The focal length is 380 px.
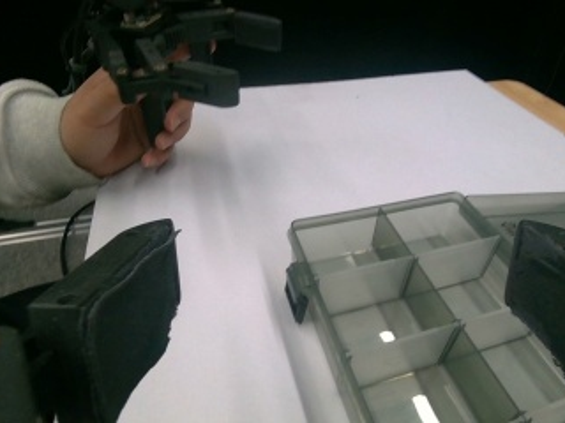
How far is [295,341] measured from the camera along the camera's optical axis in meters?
0.232

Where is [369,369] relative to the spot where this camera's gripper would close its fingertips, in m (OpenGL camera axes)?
(0.029, -0.073, -0.082)

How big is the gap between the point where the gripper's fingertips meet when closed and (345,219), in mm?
147

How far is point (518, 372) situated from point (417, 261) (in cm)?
8.6

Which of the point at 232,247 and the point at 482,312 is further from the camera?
the point at 232,247

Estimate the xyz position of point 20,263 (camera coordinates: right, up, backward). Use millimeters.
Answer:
(-746, -149, -1138)

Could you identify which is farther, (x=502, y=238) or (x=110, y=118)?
(x=110, y=118)

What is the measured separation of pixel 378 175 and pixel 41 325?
33.0cm

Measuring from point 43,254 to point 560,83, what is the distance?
1.761 meters

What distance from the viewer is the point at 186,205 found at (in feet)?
1.075

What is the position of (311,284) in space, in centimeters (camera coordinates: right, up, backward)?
(1.7, -4.1, -21.4)

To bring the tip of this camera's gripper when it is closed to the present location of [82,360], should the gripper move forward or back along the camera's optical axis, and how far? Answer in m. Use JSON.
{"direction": "back", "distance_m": 0.051}

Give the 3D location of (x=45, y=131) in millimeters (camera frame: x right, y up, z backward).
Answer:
(-182, 62, -305)

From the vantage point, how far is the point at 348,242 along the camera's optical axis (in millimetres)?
274

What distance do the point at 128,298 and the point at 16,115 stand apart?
30.8 centimetres

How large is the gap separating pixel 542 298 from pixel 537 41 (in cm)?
136.8

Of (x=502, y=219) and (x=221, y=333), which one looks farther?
(x=502, y=219)

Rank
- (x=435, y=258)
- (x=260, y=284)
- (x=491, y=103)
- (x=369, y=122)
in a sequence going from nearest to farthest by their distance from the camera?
1. (x=435, y=258)
2. (x=260, y=284)
3. (x=369, y=122)
4. (x=491, y=103)

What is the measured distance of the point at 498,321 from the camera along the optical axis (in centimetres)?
20.1

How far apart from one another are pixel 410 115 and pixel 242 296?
0.318 m

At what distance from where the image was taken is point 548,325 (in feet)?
0.256

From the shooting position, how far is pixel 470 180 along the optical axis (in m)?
0.353

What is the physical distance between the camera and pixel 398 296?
0.812ft

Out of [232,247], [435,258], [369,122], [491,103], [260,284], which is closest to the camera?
[435,258]

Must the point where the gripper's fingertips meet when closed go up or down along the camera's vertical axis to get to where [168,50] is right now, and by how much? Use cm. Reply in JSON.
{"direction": "up", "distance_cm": 13.2}

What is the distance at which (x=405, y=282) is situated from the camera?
239 millimetres

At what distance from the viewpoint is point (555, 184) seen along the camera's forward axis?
35.0cm
